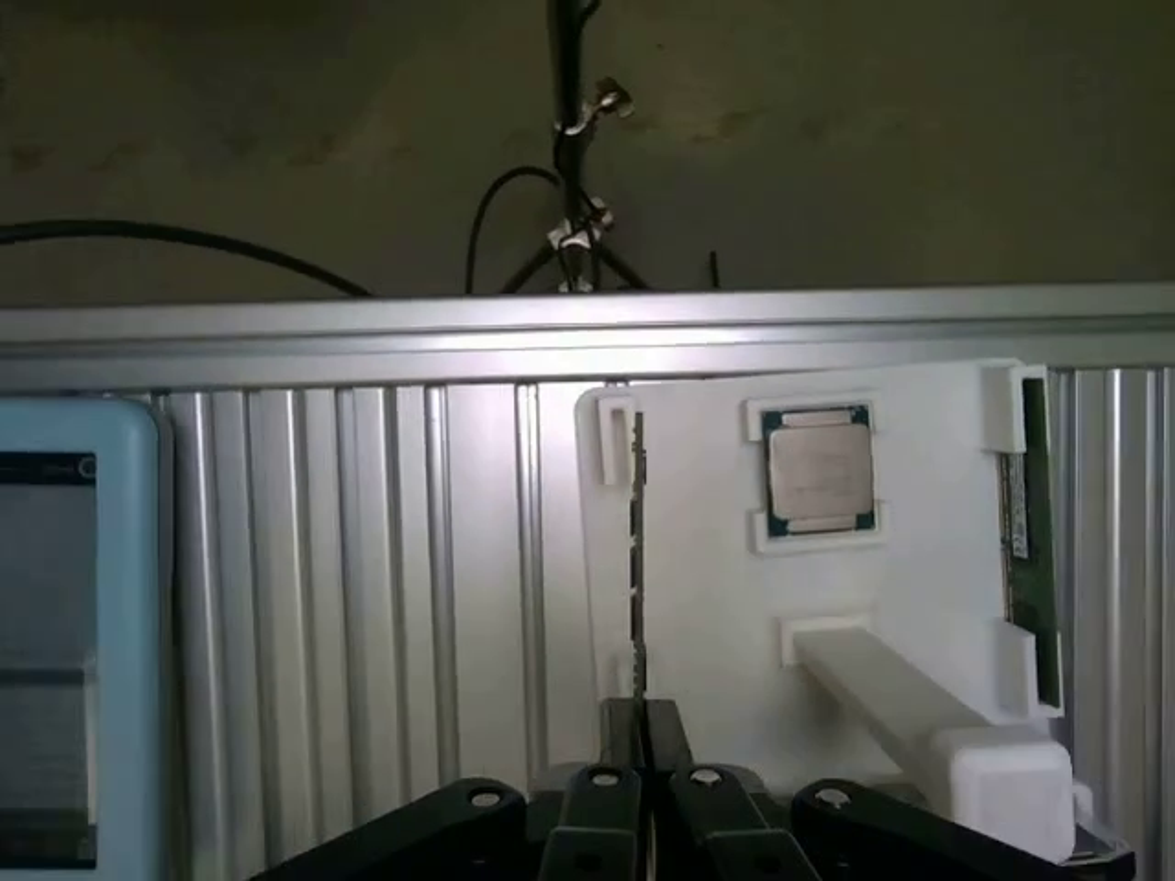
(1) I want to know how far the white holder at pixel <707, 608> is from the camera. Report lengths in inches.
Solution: It's roughly 12.3in from the lens.
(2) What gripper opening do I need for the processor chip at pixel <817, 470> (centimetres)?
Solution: Around 4.5cm across.
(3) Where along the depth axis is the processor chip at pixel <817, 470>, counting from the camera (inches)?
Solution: Around 11.7in.
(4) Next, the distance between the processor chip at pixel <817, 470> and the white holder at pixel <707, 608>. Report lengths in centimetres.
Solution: 7.5cm
